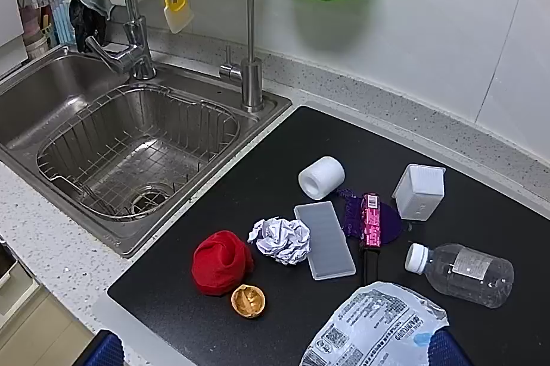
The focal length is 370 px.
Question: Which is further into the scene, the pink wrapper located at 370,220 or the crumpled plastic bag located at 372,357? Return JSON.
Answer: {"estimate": "pink wrapper"}

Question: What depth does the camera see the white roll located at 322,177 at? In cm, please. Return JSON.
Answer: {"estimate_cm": 45.4}

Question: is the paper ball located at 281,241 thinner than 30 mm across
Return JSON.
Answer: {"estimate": false}

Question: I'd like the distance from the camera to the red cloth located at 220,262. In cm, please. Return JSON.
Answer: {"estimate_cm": 34.9}

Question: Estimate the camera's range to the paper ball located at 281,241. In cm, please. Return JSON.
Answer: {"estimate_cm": 39.2}

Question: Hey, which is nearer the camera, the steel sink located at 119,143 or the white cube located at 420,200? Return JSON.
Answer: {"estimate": "white cube"}

